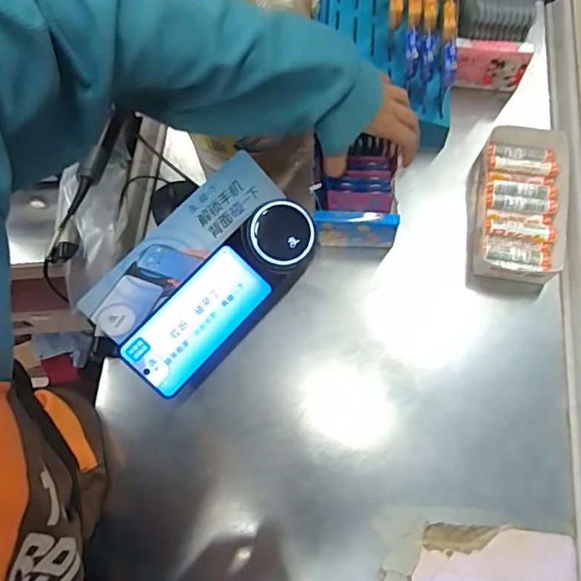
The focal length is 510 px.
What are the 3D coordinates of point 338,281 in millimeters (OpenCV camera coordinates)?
(55, -10, 589)

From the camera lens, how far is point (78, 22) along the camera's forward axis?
1.079 feet

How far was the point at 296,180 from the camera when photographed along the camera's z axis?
2.085 ft

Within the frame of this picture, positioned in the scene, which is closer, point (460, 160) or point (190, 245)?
point (190, 245)

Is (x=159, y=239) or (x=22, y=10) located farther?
(x=159, y=239)

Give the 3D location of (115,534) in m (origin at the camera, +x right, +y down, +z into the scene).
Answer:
(-0.176, 0.246, 0.530)

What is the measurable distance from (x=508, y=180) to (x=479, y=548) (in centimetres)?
39.2

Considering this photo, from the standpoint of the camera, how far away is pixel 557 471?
1.684 ft

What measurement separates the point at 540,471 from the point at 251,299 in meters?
0.340

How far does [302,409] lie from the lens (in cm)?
55.2

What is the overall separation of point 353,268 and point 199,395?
0.224 m

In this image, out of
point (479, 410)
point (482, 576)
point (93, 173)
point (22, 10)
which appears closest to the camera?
point (22, 10)

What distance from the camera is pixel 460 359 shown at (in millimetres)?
566

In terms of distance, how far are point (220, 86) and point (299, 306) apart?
264 mm

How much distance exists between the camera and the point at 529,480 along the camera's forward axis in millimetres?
516

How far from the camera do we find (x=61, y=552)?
13.09 inches

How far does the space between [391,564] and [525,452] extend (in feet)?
0.576

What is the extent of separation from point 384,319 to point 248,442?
19.8 centimetres

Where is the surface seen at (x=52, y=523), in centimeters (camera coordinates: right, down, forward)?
(-14.2, 13.9, 31.5)

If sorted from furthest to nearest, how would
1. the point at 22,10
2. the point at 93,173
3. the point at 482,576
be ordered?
the point at 93,173
the point at 482,576
the point at 22,10

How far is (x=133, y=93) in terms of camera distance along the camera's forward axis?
1.407 ft

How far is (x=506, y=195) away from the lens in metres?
0.575

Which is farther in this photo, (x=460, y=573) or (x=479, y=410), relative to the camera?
(x=479, y=410)
